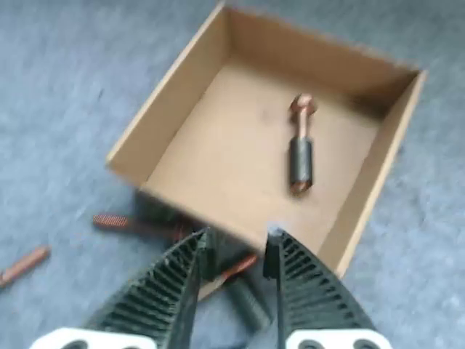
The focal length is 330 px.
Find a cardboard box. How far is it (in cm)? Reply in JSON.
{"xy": [204, 145], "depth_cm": 25.8}
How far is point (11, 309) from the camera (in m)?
0.226
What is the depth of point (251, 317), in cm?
20.3
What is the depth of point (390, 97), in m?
0.252
